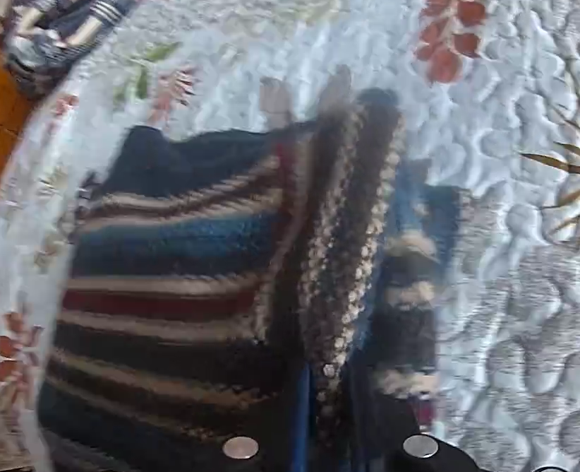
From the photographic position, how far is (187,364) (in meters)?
0.17

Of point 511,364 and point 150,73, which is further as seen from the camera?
point 150,73

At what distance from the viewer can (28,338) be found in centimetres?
40.4

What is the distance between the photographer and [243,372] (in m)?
0.15

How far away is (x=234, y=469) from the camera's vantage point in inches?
2.82

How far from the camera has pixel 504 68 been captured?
20.3cm

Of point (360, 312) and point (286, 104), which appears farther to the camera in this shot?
point (286, 104)

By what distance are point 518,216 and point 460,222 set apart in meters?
0.03

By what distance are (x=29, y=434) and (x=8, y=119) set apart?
6.004 feet

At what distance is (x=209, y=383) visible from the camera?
0.16 meters

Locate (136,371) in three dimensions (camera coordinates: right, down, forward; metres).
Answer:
(-0.070, 0.060, 0.181)

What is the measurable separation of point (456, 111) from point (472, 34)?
6.0cm

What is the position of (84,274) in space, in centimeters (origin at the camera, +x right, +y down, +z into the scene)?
(-12.2, 2.2, 23.6)

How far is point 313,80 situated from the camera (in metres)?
0.28

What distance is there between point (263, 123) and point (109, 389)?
0.20m

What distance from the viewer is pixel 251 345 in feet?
0.51

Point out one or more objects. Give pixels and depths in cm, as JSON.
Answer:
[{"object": "sweater", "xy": [187, 287], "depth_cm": 18.5}]
